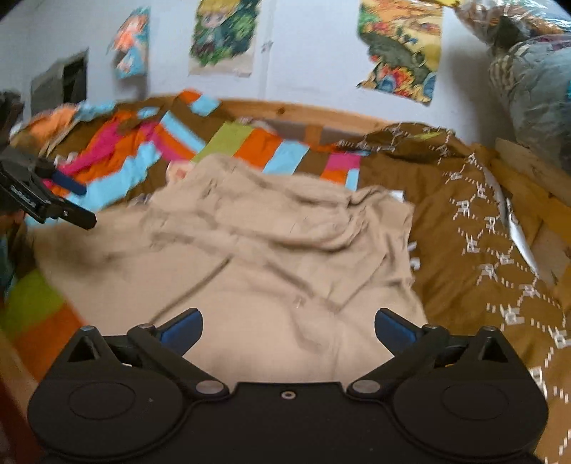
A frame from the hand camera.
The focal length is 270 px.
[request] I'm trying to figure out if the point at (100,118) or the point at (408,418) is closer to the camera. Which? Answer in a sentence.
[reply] For the point at (100,118) versus the point at (408,418), closer to the camera is the point at (408,418).
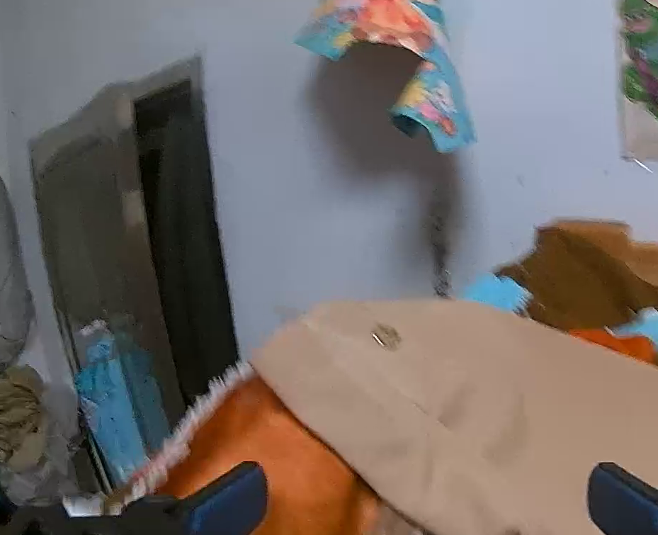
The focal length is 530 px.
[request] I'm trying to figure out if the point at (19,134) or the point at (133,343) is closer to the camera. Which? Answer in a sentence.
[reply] For the point at (19,134) versus the point at (133,343), closer to the camera is the point at (133,343).
